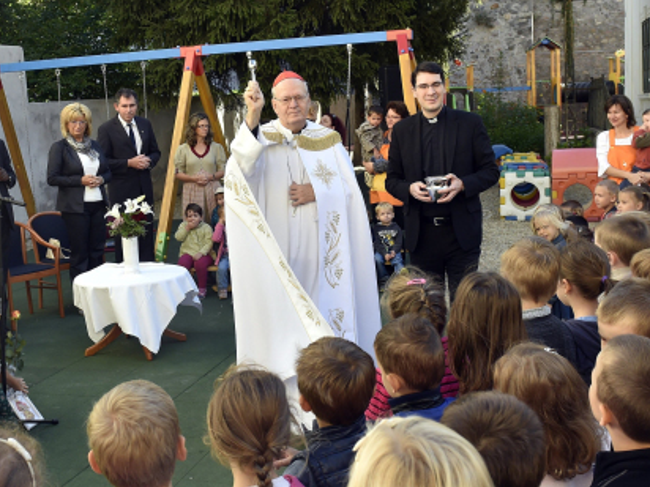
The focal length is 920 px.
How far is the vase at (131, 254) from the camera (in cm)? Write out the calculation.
Edges: (129, 236), (130, 272)
Actual size ≈ 25.7 cm
Size in pixels = √((130 - 129)² + (272 - 236)²) = 36 px
Depth = focal length × actual size / size in pixels = 920 × 25.7 / 36 = 656.8 cm
